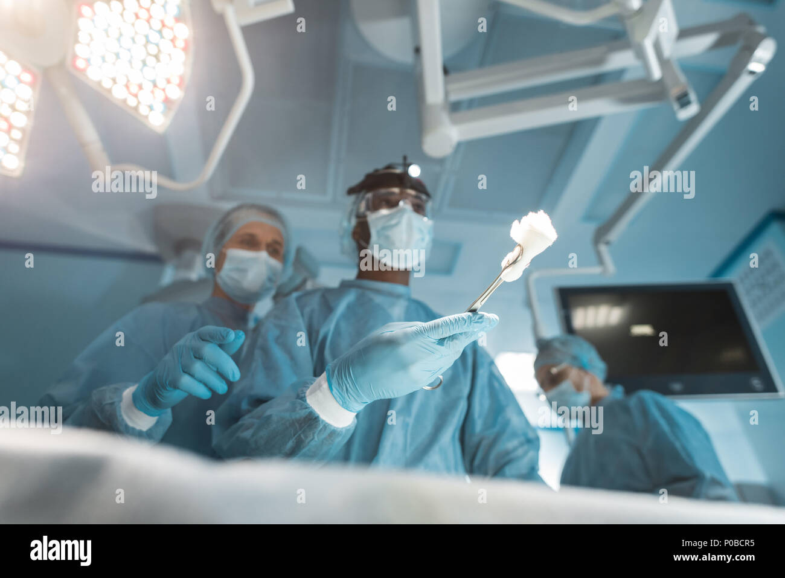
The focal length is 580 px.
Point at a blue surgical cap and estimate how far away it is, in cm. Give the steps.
Location: (240, 220)
Edges: (207, 230), (288, 229)
Apparent span = sqrt((288 - 207)^2 + (230 - 229)^2) = 81 px
True span: about 17.9 cm
Depth = focal length * true span / apparent span = 580 * 17.9 / 81 = 128.2 cm
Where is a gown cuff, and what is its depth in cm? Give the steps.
Location: (326, 403)
Edges: (309, 388), (350, 424)
Apparent span = sqrt((350 - 309)^2 + (424 - 388)^2) = 55 px
True span: about 7.2 cm
Depth = focal length * true span / apparent span = 580 * 7.2 / 55 = 75.9 cm
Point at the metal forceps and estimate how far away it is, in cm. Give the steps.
Location: (485, 298)
Edges: (427, 389), (520, 246)
Apparent span = sqrt((520 - 427)^2 + (389 - 246)^2) = 171 px
True span: about 20.8 cm
Depth = focal length * true span / apparent span = 580 * 20.8 / 171 = 70.5 cm
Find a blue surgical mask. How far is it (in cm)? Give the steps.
Location: (401, 232)
Edges: (366, 217), (430, 243)
Apparent span = sqrt((430 - 366)^2 + (243 - 217)^2) = 69 px
True span: about 12.6 cm
Depth = focal length * true span / apparent span = 580 * 12.6 / 69 = 105.9 cm
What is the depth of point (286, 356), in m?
0.92
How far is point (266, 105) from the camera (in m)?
1.55
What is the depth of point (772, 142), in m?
1.83
